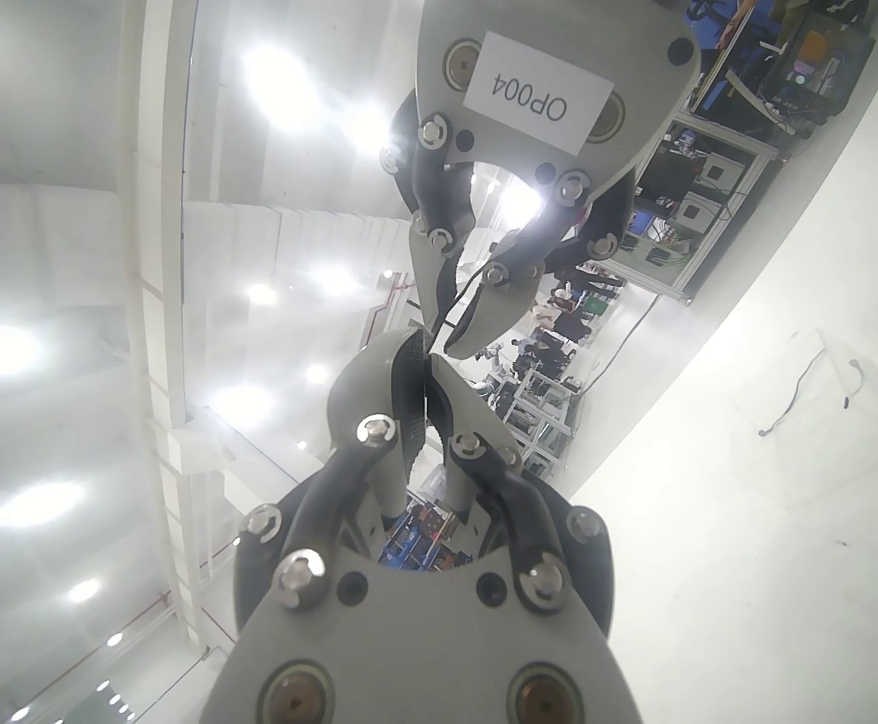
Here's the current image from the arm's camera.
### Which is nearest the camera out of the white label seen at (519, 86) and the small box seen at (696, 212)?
white label

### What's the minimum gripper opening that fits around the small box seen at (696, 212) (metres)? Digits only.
0.27

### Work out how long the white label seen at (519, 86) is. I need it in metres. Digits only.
0.04

